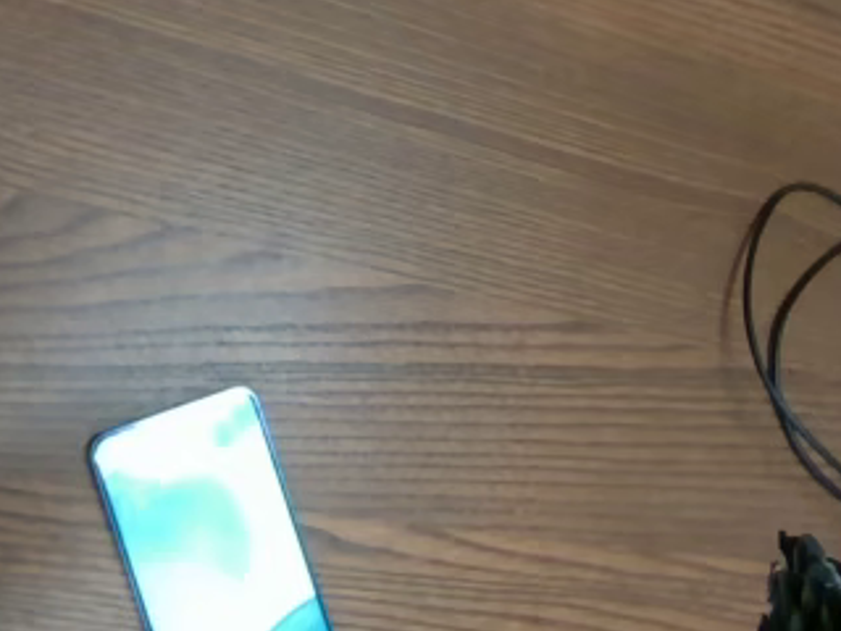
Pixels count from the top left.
Prompt: The phone at <187, 471>: still ahead of the fingertips after they advance 40 cm in the direction they face? Yes or no?
Response: No

Prompt: Should the hand be moved left or right to match up with the phone at <187, 471>?
Response: Left

